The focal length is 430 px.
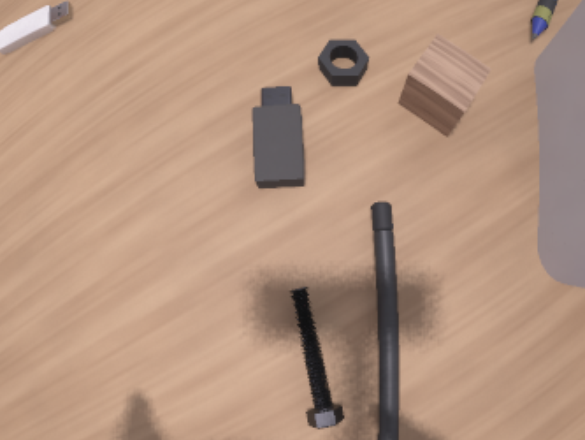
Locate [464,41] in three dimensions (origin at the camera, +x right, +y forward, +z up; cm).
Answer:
(8.5, 18.9, 8.9)

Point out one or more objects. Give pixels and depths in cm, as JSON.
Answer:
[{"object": "cube", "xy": [443, 85], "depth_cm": 15.7}, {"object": "plug", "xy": [278, 139], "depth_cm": 17.1}, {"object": "nut", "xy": [348, 53], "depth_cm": 18.5}, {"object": "pen", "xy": [387, 338], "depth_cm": 15.7}, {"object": "bolt", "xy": [318, 377], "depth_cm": 15.5}]

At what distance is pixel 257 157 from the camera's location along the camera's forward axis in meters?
0.17

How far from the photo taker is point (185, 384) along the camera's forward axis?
0.17 meters

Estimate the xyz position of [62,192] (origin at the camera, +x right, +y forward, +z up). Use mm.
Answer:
(-110, 186, 16)

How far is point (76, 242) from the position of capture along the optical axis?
181 millimetres

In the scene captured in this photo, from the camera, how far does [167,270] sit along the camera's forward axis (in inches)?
6.90

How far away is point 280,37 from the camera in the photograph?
19.4 cm

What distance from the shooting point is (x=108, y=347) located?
17.0cm

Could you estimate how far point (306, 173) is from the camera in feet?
0.59

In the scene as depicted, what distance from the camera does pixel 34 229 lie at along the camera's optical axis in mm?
183
